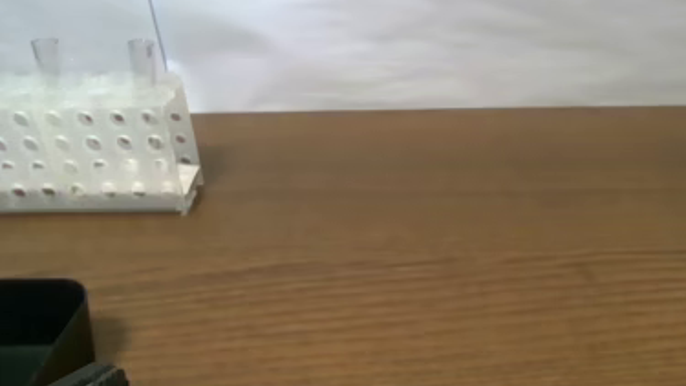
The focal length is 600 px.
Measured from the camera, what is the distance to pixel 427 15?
58.2 centimetres

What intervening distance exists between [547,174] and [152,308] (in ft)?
1.060

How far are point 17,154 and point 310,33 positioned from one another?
0.273m

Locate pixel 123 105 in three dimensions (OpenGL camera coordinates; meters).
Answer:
(-0.151, 0.061, -0.445)

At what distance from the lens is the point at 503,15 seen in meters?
0.575

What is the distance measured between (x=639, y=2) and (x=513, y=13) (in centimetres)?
12.4

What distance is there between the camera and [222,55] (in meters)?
0.615

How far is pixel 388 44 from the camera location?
59.9cm

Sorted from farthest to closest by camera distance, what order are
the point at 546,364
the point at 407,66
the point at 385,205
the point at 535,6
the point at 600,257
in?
the point at 407,66
the point at 535,6
the point at 385,205
the point at 600,257
the point at 546,364

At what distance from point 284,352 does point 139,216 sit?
196 millimetres

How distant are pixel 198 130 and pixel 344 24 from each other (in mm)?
176

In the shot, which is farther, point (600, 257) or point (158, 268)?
point (158, 268)

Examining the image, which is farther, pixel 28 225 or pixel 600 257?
pixel 28 225

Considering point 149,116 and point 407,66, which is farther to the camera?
point 407,66

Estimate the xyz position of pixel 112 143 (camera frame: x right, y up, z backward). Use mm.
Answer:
(-164, 35, -460)

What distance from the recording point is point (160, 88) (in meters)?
0.459

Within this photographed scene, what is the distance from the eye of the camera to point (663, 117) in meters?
0.579

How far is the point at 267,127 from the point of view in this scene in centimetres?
61.0

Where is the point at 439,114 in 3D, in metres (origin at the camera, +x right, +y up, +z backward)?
(0.102, 0.081, -0.615)

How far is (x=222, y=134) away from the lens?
0.598 meters

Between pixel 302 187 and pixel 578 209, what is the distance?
22.3 cm

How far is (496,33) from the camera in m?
0.585

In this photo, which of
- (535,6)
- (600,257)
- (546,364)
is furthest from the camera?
(535,6)
